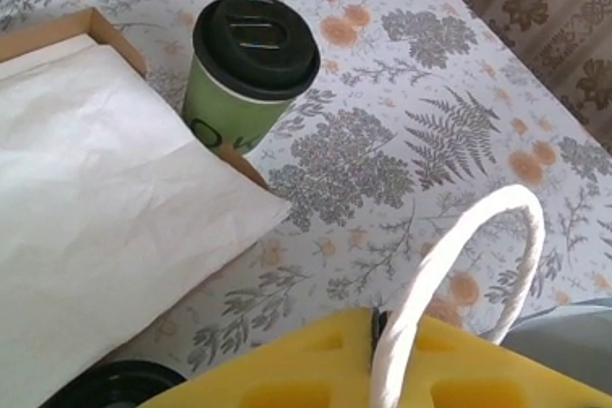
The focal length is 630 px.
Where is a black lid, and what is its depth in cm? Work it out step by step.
Pixel: (255, 44)
Endpoints: (200, 18), (314, 75)
Size in pixels = sqrt((314 - 200)^2 + (75 - 18)^2) = 127 px
True size ≈ 8.5 cm
Distance = focal length * true size / size in pixels = 630 * 8.5 / 127 = 42.2 cm
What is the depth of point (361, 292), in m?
0.480
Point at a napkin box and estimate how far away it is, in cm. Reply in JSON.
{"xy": [89, 21], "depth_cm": 46.7}
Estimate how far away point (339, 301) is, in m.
0.466
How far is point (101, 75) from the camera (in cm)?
44.7
